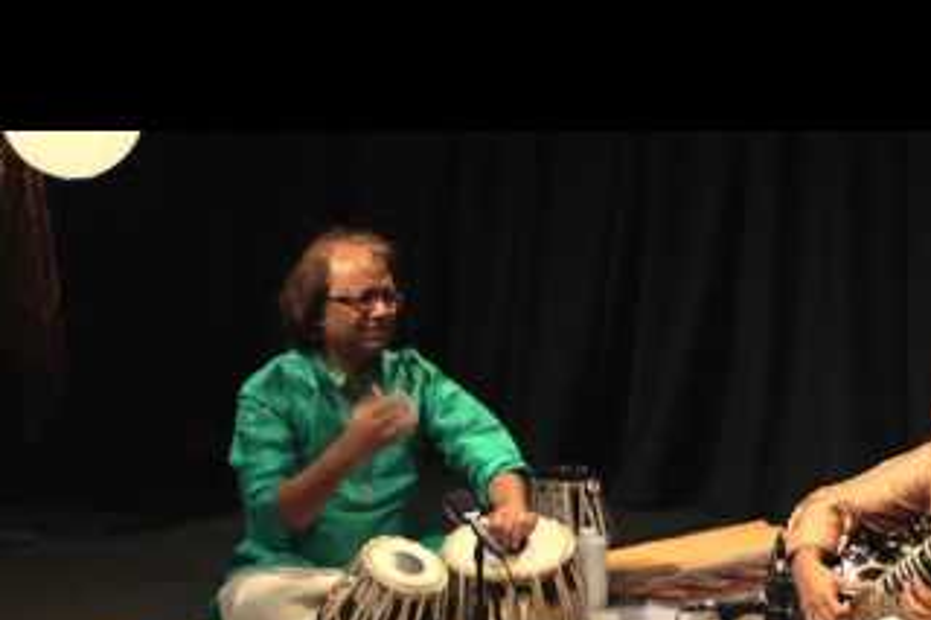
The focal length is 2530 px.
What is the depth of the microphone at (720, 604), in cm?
490.6
